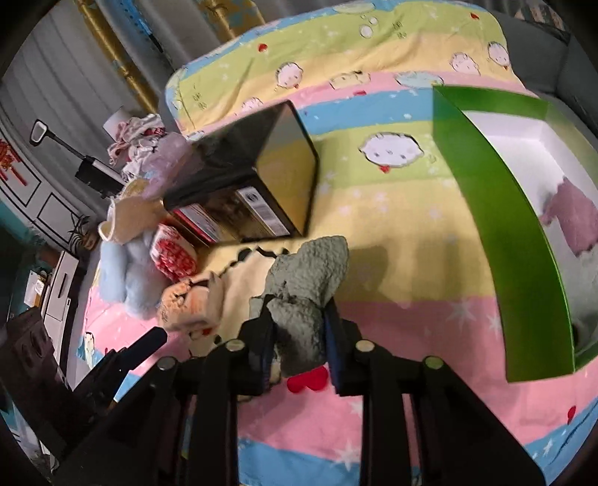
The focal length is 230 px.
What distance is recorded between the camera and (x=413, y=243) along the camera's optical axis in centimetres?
17.5

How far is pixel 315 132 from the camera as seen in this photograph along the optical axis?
0.32m

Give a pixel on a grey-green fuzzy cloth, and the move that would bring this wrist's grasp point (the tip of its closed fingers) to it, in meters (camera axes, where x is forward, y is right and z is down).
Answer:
(308, 277), offset (-0.022, 0.003, -0.021)

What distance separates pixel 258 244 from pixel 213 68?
1.868 ft

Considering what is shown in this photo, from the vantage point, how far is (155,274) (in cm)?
21.7

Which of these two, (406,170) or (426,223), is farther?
(406,170)

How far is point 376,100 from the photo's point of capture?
0.31m

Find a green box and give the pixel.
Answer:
[501, 232]

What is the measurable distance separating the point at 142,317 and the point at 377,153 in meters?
0.33

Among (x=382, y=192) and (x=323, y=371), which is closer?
(x=323, y=371)

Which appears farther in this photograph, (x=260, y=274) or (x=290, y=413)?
(x=260, y=274)

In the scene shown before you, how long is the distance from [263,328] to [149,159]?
0.815ft

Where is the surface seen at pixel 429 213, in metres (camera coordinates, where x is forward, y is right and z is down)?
(0.182, 0.116, -0.028)

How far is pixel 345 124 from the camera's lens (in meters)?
0.30

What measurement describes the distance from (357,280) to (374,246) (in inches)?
1.31

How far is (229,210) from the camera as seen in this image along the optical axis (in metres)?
0.18

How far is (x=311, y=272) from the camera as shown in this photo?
0.11 m

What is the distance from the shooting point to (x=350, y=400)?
127 mm

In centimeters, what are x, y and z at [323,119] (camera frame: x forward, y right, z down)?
(32.9, 3.7, -20.1)
